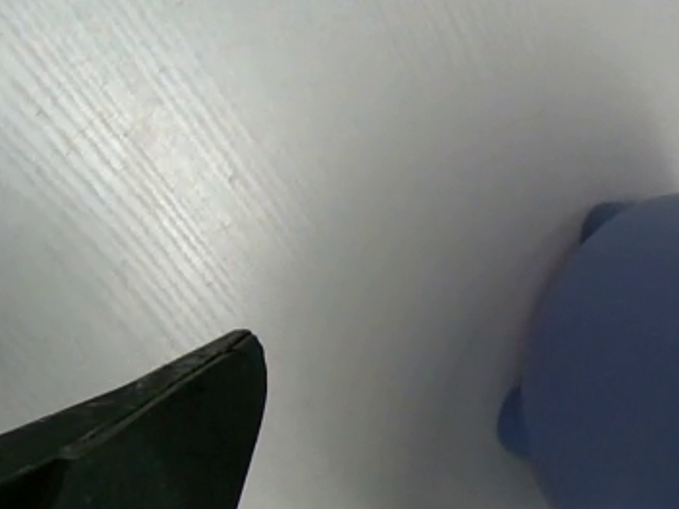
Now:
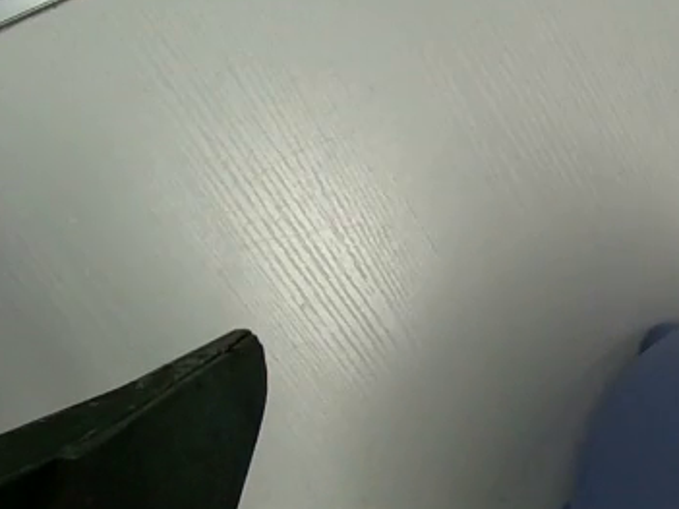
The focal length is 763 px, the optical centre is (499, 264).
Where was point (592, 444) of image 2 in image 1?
[546, 330]
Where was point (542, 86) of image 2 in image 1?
out of view
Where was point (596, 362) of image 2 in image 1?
[541, 244]
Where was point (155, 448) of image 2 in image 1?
on the gripper
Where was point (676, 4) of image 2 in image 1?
out of view
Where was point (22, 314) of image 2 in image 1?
out of view
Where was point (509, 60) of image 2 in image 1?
out of view
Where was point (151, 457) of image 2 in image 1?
on the gripper
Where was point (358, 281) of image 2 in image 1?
[295, 151]
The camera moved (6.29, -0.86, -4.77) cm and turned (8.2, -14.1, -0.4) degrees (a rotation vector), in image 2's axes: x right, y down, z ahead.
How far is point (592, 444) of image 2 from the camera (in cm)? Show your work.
Same point in image 1: (546, 330)
Lens distortion: small
Without the rotation = (546, 330) rotated by (-8.2, 14.1, 0.4) degrees = (744, 450)
Disparity in x = 744 - 592 = 152 px
Pixels from centre = 744 - 499 = 245 px
Depth = (focal length * move right - pixels from centre * move ahead) / disparity = (763 * 6.29 - 245 * (-4.77)) / 152 = (4799.27 - (-1168.65)) / 152 = 5967.92 / 152 = 39.3 cm
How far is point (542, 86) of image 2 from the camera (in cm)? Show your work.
Same point in image 1: out of view, so can't triangulate
Depth ≈ 40.7 cm
